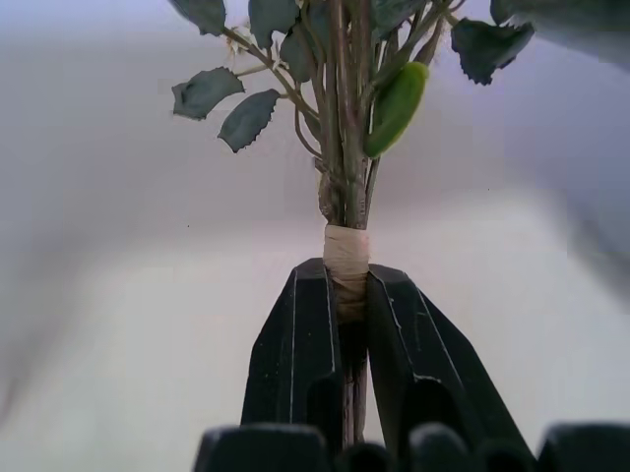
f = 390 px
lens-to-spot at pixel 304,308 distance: 7.1 centimetres
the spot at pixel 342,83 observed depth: 9.0 centimetres
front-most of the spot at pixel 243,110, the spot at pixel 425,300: the spot at pixel 425,300
